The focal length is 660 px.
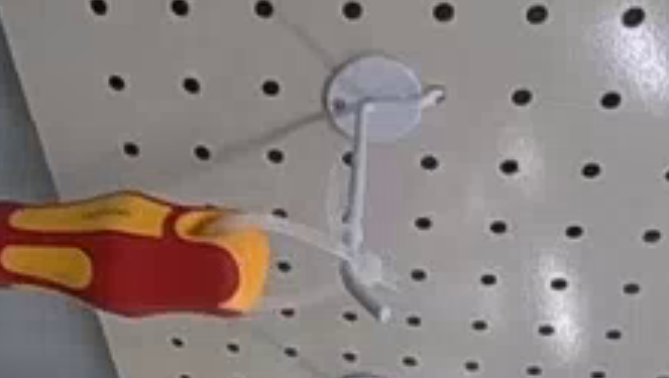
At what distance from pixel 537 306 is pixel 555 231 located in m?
0.043

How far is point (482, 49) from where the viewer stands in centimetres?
21.8

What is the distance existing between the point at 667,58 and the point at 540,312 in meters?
0.122

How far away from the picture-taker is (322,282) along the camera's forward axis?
0.951 ft

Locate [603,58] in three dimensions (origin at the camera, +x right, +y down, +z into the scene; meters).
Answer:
(0.086, -0.042, 0.215)

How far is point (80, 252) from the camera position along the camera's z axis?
0.514ft

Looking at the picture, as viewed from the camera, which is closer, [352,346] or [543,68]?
[543,68]

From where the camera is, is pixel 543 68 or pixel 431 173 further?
pixel 431 173

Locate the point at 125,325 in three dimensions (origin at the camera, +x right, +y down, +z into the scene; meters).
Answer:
(-0.105, 0.068, 0.322)

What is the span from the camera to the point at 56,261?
0.518 ft

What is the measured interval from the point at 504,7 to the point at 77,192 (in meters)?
0.183

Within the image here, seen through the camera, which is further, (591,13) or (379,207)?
(379,207)

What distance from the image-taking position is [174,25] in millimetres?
223

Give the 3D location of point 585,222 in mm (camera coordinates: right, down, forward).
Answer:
(96, 13, 256)

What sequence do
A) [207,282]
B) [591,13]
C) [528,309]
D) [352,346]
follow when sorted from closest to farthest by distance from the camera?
1. [207,282]
2. [591,13]
3. [528,309]
4. [352,346]

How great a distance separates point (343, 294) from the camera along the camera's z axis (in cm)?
29.3

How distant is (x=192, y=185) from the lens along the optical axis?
0.867 feet

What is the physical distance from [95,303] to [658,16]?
184 mm

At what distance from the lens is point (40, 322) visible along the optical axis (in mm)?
377

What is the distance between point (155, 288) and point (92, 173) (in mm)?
127

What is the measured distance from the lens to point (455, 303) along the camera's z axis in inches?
11.39

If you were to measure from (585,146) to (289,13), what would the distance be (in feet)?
0.372

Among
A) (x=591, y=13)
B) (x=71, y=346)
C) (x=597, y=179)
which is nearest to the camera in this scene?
(x=591, y=13)
